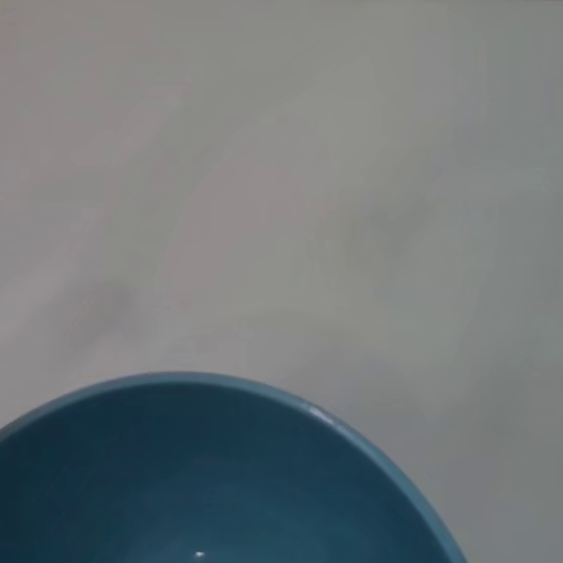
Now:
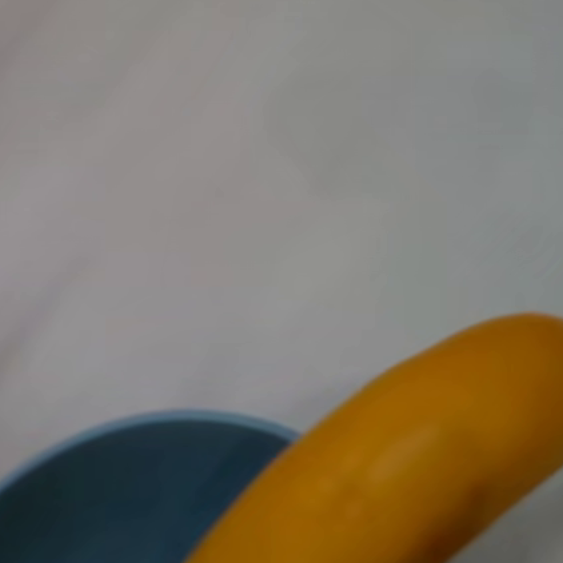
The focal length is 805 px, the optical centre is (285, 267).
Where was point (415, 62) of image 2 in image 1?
[442, 192]
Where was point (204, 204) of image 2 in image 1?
[262, 331]
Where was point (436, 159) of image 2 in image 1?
[467, 276]
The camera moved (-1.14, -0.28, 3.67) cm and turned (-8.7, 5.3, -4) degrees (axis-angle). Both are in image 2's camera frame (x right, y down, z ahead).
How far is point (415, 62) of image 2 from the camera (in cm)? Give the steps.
In image 1: (442, 192)
Lens distortion: small
Corrected for the turn = (442, 192) rotated by (8.7, -5.3, 4) degrees = (378, 77)
Parallax in x = 378 - 415 = -37 px
Pixels from centre = 378 - 285 = 93 px
Depth = (focal length × move right - pixels from centre × move ahead) / parallax = (805 × (-1.14) - 93 × 3.67) / (-37) = (-917.7 - 341.31) / (-37) = -1259.01 / (-37) = 34.0 cm
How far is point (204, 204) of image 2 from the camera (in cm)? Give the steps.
In image 1: (262, 331)
Lens distortion: small
Corrected for the turn = (262, 331) rotated by (8.7, -5.3, 4) degrees = (187, 204)
Parallax in x = 187 - 204 = -17 px
Pixels from centre = 187 - 285 = -98 px
Depth = (focal length × move right - pixels from centre × move ahead) / parallax = (805 × (-1.14) - (-98) × 3.67) / (-17) = (-917.7 - (-359.66)) / (-17) = -558.04 / (-17) = 32.8 cm
